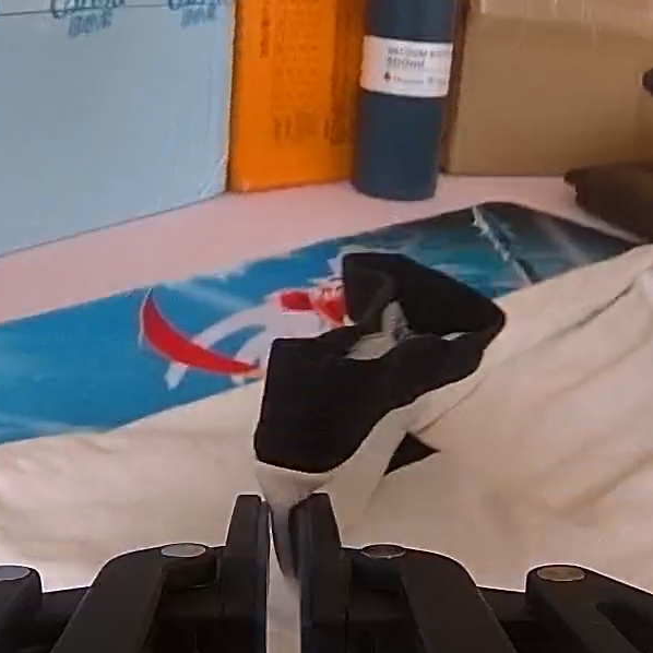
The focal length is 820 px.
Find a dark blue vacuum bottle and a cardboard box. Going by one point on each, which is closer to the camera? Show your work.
Dark blue vacuum bottle: pixel (400, 45), depth ≈ 54.0 cm
Cardboard box: pixel (613, 23), depth ≈ 63.9 cm
Depths: 54.0 < 63.9
Closer to the camera: dark blue vacuum bottle
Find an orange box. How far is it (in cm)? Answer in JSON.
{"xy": [318, 1], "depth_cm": 55.9}
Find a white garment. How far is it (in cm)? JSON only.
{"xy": [591, 427], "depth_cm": 28.6}
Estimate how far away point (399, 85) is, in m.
0.551
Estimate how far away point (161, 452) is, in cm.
26.2
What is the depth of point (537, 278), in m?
0.444
